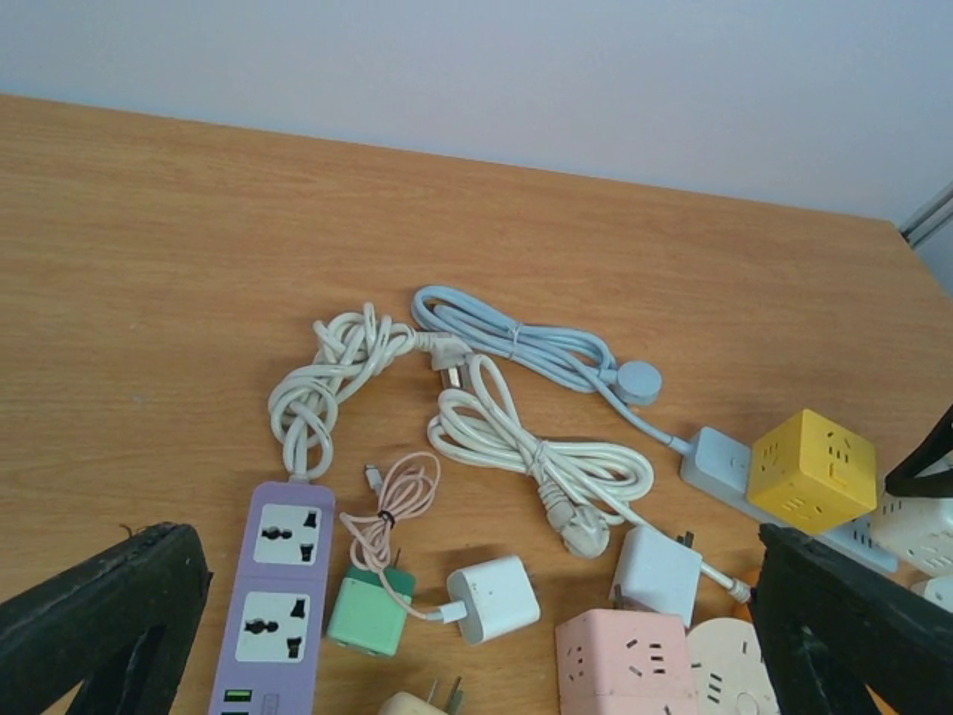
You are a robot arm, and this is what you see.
> In this photo, with respect to the purple power strip, does the pink cube at (x=627, y=663) appear left or right?
right
> To reach the green charger at (x=368, y=620), does the pink cube at (x=627, y=663) need to go left or right, judging by the image?
left
> Which lateral direction should the end effector move to get clear of the white charger at (x=495, y=599)?
left
